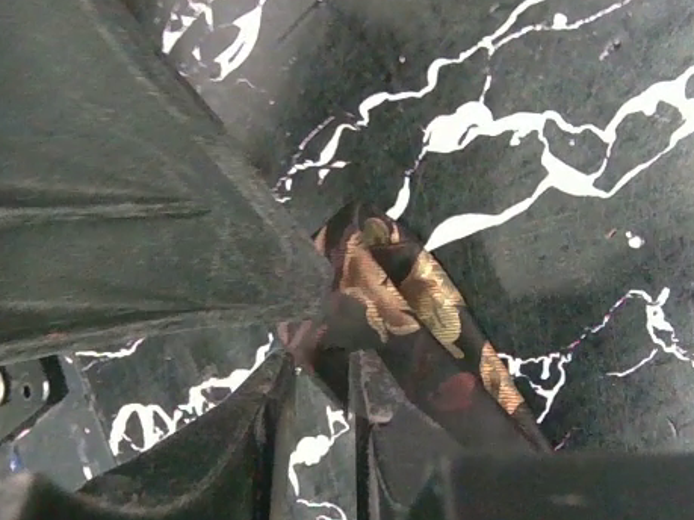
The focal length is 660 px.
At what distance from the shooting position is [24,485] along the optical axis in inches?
1.42

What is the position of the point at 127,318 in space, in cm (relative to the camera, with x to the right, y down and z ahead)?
(-4.0, 1.1, 11.9)

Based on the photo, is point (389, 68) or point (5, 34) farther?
point (389, 68)

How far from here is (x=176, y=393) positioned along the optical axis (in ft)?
0.80

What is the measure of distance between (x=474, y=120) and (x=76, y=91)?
0.12m

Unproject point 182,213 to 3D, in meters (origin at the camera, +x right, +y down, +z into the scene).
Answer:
(-0.029, -0.008, 0.118)

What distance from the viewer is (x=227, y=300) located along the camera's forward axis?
0.421 feet

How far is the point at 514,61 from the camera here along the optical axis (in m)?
0.18

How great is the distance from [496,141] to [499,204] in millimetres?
18

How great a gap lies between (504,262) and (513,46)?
5.9 cm

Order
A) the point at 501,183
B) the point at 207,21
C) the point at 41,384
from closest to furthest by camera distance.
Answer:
the point at 501,183 → the point at 207,21 → the point at 41,384

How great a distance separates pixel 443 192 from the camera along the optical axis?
19.0 centimetres

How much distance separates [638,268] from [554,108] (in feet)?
0.15

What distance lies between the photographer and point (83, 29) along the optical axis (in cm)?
9.9

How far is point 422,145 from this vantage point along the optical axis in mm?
194

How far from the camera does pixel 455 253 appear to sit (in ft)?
0.62

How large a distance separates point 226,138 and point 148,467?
6.1cm

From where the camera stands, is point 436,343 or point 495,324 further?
point 495,324

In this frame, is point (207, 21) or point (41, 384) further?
point (41, 384)

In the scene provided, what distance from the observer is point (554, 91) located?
174 mm

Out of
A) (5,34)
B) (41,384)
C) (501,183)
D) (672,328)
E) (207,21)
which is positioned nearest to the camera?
(5,34)

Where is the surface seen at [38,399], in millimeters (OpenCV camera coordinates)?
(-134, 61, 282)
